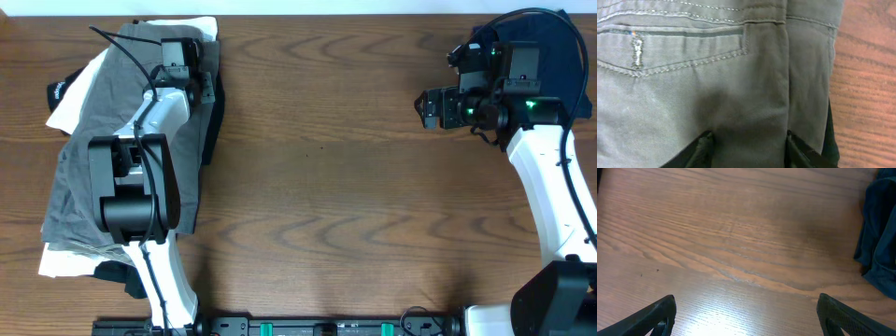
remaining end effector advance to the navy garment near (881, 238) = 14.7 centimetres
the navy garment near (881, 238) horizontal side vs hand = Right
